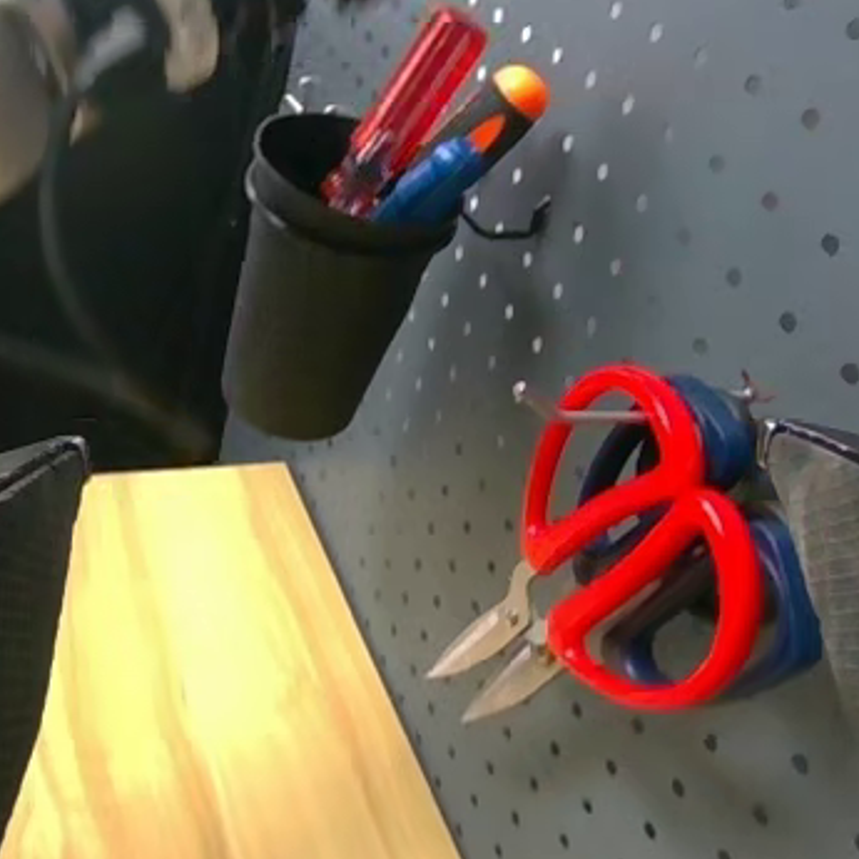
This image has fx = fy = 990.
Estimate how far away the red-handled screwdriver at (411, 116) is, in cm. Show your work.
Actual span ≈ 2.0 cm
Opposite edges: (381, 97), (431, 130)
Apparent span = √((431 − 381)² + (130 − 97)²) = 60 px
Depth = focal length × actual span ÷ apparent span = 990 × 2.0 ÷ 60 = 33.0 cm
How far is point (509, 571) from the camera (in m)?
0.391
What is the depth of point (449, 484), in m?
0.440
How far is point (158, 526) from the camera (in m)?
0.564
